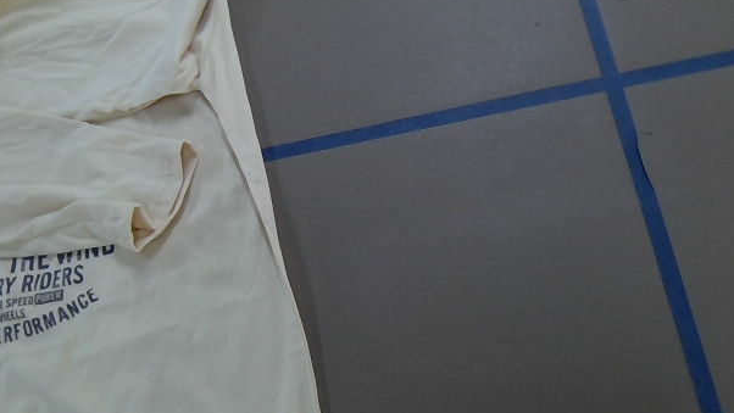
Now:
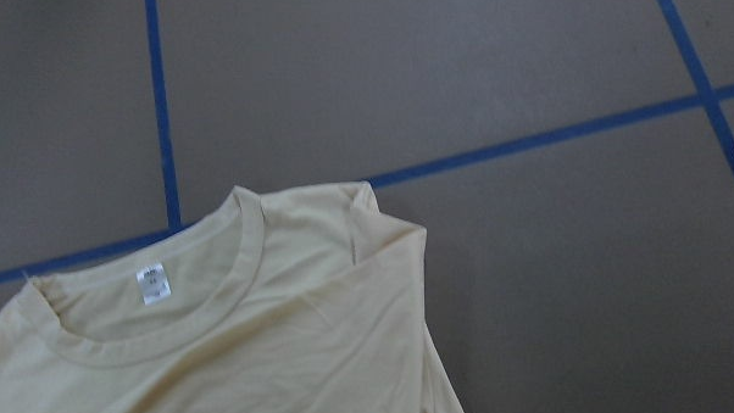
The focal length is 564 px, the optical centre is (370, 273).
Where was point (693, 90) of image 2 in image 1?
[597, 73]
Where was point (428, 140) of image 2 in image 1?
[302, 116]
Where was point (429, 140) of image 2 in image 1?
[303, 116]
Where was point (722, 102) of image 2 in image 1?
[627, 88]
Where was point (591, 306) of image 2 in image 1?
[453, 311]
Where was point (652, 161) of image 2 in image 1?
[541, 151]
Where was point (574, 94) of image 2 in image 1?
[466, 71]
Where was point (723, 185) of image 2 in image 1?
[616, 182]
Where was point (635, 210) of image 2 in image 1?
[515, 205]
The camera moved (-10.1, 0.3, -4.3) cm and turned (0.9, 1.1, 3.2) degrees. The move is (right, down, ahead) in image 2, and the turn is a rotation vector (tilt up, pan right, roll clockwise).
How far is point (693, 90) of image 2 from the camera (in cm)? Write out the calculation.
Match in image 1: (597, 73)
Lens distortion: small
Without the rotation = (597, 73) rotated by (-0.9, -1.1, -3.2) degrees = (572, 72)
Shift in x = 572 - 693 = -121 px
Pixels from centre = 572 - 370 = 202 px
Depth = (focal length * move right - pixels from centre * move ahead) / shift = (564 * (-10.1) - 202 * (-4.3)) / (-121) = (-5696.4 - (-868.6)) / (-121) = -4827.8 / (-121) = 39.9 cm
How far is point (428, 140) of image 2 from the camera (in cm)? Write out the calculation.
Match in image 1: (302, 116)
Lens distortion: small
Without the rotation = (302, 116) rotated by (-0.9, -1.1, -3.2) degrees = (283, 129)
Shift in x = 283 - 428 = -145 px
Pixels from centre = 283 - 370 = -87 px
Depth = (focal length * move right - pixels from centre * move ahead) / shift = (564 * (-10.1) - (-87) * (-4.3)) / (-145) = (-5696.4 - 374.1) / (-145) = -6070.5 / (-145) = 41.9 cm
